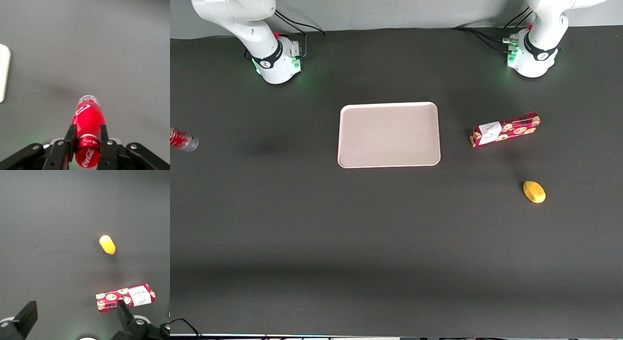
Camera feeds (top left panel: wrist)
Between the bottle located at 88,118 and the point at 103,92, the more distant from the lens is the point at 103,92.
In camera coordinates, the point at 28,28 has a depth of 51.5 cm.
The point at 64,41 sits 50.4 cm from the camera.
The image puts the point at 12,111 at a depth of 61.7 cm.
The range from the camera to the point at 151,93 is 49.9 cm.
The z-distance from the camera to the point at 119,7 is 45.0 cm.
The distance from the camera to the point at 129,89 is 50.7 cm.
